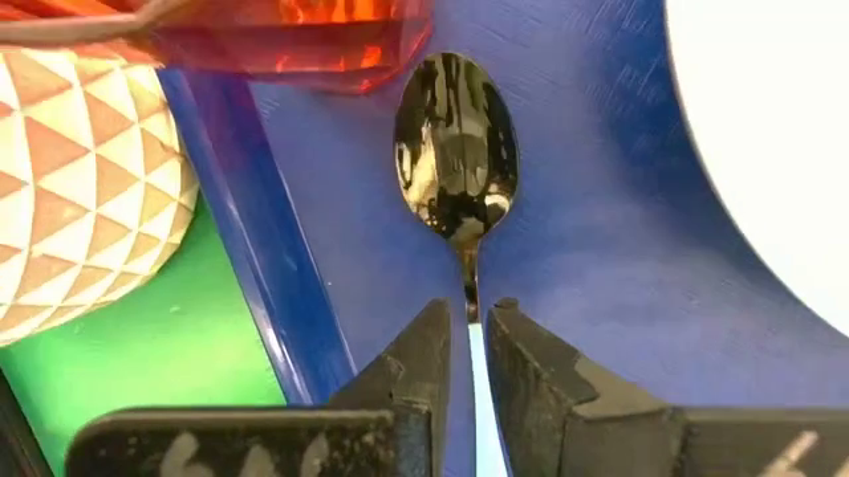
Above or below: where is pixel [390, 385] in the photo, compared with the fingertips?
below
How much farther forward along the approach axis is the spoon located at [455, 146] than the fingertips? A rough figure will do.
47 mm
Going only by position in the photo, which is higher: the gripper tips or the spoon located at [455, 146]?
the spoon located at [455, 146]
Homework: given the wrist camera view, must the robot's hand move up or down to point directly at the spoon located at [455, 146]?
up
